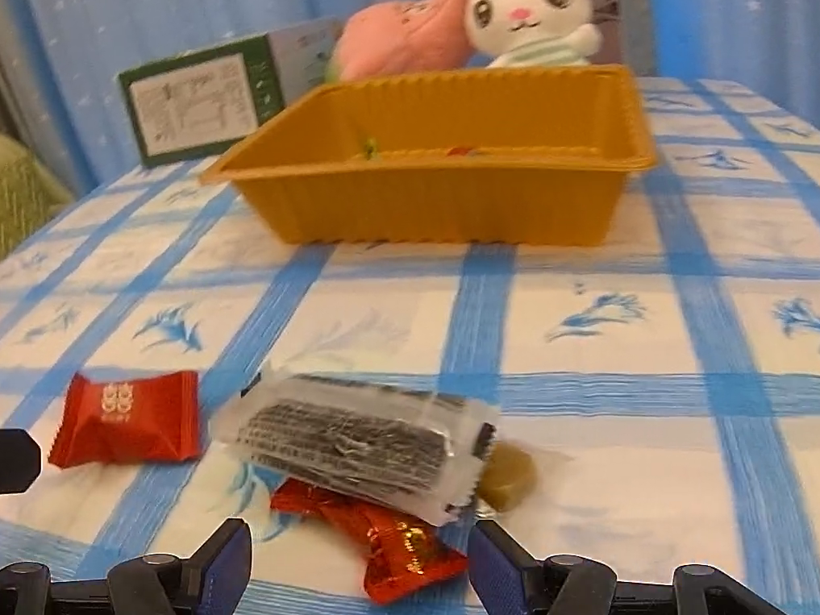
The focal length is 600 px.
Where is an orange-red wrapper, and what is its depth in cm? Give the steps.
Position in the image: (124, 421)
Edge pixels: (121, 381), (125, 464)
Apparent span = √((125 - 121)² + (464 - 381)²) = 83 px
Real span ≈ 3.7 cm
Distance from the camera = focal length × real span / apparent span = 600 × 3.7 / 83 = 26.7 cm
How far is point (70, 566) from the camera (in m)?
0.216
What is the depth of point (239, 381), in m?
0.294
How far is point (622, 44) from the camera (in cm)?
51.3
